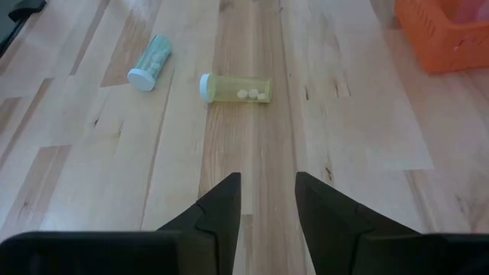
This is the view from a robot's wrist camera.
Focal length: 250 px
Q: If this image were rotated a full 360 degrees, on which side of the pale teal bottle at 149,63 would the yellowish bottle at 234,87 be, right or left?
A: right
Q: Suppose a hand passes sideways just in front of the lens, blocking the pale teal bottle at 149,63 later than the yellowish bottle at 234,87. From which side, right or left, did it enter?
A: right
